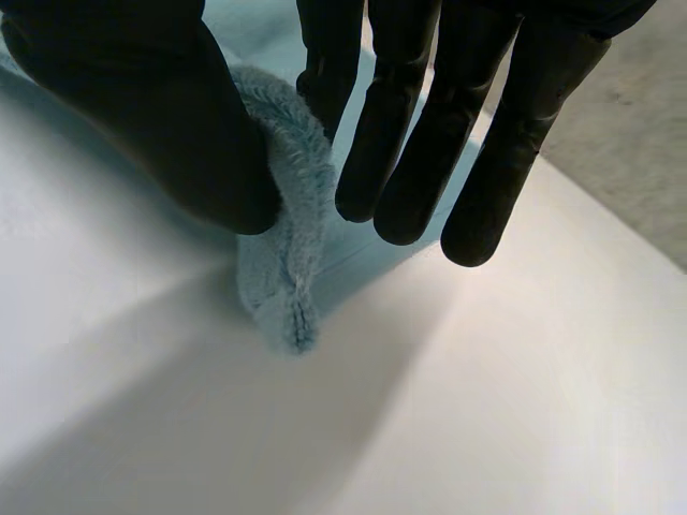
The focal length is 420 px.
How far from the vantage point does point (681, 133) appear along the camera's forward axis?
0.502m

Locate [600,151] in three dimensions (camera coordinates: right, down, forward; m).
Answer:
(0.343, -0.135, 0.552)

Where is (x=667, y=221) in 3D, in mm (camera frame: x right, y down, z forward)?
(421, -42, 539)

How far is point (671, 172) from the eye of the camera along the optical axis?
520mm

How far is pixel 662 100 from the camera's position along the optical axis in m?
0.500

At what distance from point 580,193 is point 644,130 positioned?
0.334ft

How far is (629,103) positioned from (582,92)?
0.055 m

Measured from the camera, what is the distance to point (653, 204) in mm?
541

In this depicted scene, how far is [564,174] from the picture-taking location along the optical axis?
1.895 feet

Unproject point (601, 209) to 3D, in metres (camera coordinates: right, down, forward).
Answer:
(0.345, -0.058, 0.553)

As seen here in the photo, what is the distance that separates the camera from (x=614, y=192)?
0.560 m

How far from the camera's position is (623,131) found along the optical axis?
53.1 centimetres

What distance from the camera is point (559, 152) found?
22.74 inches

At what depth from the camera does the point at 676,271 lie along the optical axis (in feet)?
1.694
